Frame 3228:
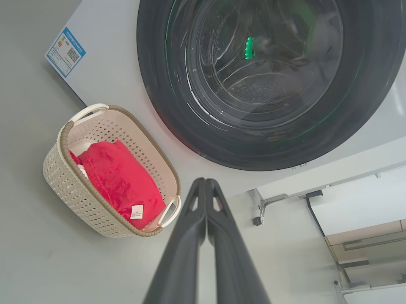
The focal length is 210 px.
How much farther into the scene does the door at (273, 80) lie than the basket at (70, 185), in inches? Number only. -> 4.2
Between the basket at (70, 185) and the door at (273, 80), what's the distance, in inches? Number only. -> 17.9
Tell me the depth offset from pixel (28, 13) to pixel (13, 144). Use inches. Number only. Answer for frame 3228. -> -4.9
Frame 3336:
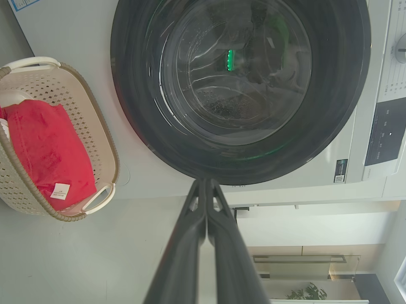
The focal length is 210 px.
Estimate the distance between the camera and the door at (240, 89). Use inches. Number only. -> 18.6
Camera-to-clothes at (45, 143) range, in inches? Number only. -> 13.6
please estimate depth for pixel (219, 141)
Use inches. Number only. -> 19.7
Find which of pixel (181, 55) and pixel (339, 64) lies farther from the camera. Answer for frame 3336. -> pixel (181, 55)
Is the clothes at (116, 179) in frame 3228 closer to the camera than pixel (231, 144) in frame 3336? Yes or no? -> Yes.
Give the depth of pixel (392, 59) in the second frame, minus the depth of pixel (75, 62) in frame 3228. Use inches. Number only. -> -5.3
